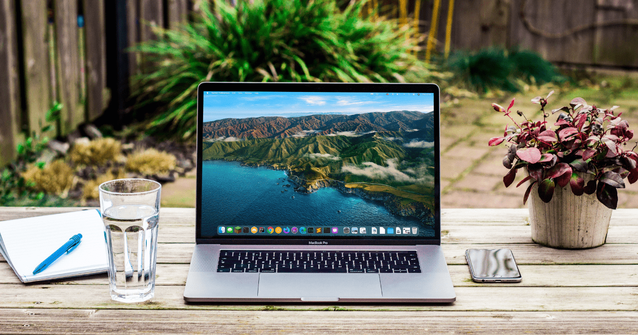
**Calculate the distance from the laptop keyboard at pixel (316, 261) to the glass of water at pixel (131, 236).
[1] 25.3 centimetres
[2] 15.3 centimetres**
1

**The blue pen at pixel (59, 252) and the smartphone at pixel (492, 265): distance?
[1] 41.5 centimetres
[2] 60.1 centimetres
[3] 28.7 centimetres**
2

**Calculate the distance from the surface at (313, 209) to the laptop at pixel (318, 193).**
2.4 centimetres

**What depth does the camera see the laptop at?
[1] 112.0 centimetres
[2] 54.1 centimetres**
1

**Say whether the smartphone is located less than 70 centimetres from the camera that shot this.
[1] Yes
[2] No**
2

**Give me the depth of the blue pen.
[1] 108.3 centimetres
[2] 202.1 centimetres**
1

